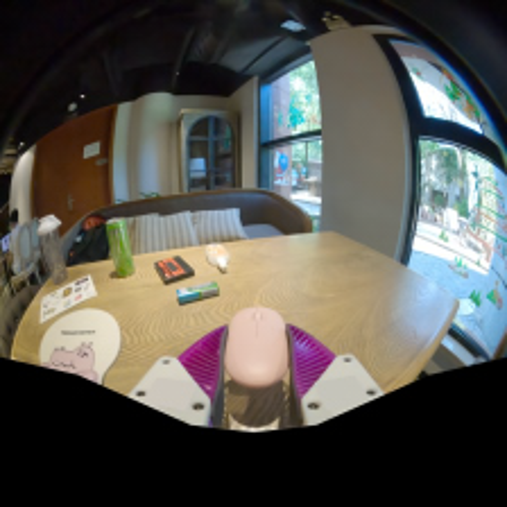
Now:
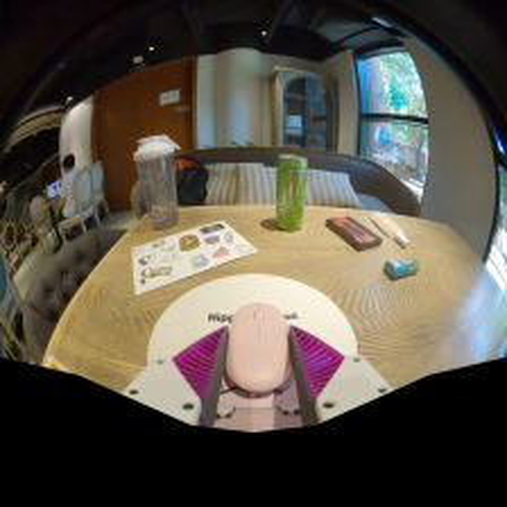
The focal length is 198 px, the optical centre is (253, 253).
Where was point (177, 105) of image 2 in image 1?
[97, 158]
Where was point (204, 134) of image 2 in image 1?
[119, 187]
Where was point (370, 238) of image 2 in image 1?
[180, 272]
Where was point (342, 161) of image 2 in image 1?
[233, 197]
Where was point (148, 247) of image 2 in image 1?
[48, 296]
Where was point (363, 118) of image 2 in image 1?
[263, 147]
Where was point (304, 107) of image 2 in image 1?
[207, 148]
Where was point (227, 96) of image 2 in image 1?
[138, 145]
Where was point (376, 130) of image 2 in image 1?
[276, 156]
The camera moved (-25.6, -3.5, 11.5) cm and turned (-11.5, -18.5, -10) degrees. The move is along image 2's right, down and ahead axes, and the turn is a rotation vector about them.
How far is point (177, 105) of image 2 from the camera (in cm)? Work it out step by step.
Same point in image 1: (97, 158)
Lens distortion: too large to triangulate
Depth by eye ≈ 208.3 cm
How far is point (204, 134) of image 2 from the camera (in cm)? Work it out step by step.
Same point in image 1: (119, 187)
Lens distortion: too large to triangulate
Depth by eye ≈ 232.0 cm
